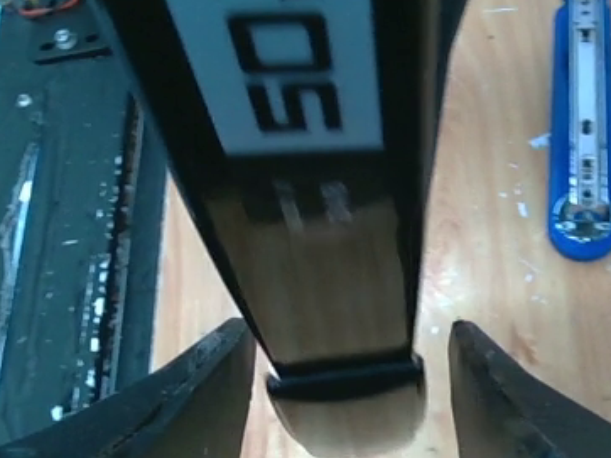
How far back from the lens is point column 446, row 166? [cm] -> 36.4 cm
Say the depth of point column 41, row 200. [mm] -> 445 mm
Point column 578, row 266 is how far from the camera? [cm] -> 32.0 cm
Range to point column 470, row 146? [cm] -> 36.4 cm
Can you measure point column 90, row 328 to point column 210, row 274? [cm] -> 8.0 cm
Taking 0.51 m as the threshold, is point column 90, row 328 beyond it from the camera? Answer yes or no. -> No
